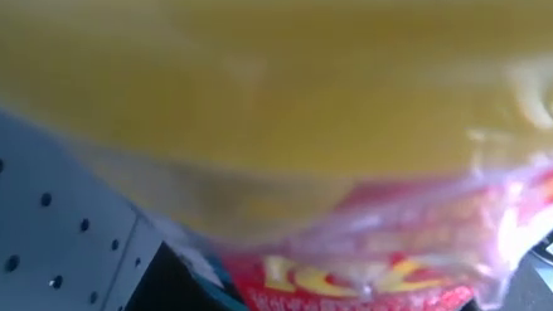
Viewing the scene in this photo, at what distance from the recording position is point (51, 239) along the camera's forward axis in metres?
0.16

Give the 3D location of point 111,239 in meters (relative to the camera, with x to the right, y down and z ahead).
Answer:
(-0.076, 0.039, 0.191)

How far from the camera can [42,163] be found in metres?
0.15

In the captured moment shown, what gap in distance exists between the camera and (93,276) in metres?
0.18

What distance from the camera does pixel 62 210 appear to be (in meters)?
0.16

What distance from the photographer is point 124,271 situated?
0.20 m

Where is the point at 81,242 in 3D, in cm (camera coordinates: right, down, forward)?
(-8.1, 3.6, 17.3)

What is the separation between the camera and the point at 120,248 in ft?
0.65

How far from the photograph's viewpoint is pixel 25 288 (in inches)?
5.81

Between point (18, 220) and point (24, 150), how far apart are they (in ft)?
0.08

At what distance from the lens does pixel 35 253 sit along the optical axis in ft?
0.49

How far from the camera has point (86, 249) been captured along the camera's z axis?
175 mm

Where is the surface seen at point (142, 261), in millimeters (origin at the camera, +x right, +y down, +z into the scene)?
(-70, 56, 218)

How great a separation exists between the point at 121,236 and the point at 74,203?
0.121 feet
